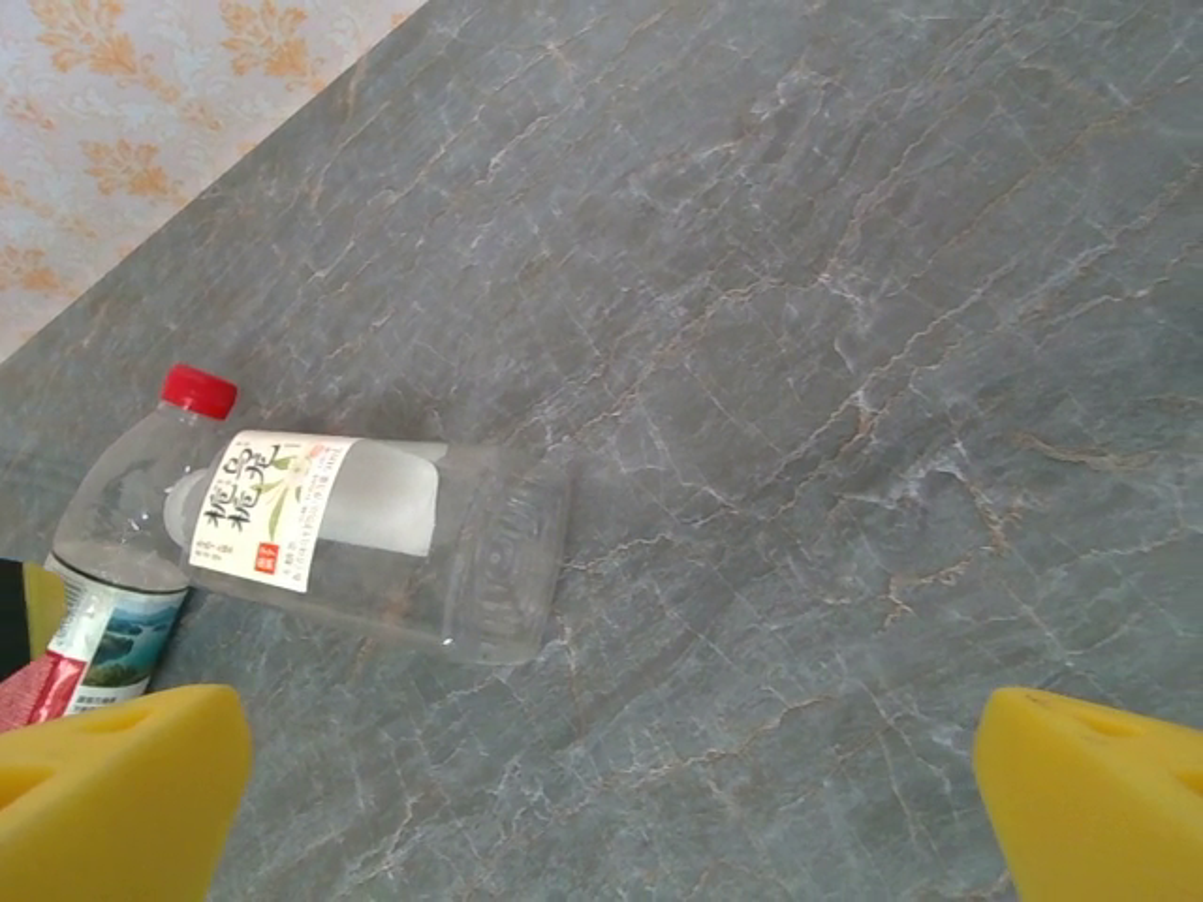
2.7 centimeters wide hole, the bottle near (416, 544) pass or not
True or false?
false
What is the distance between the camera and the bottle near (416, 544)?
23.1 centimeters
